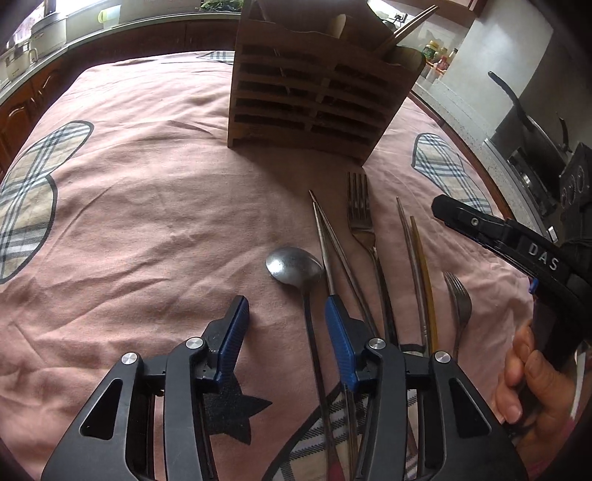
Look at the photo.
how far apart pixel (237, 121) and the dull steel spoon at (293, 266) 128 mm.
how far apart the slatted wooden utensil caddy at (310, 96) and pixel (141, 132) 161 mm.
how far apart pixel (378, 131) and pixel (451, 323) 185 mm.
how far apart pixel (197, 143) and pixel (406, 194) 216 mm.
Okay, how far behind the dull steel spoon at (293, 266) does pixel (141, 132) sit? 29 mm.
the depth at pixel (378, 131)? 185 mm.
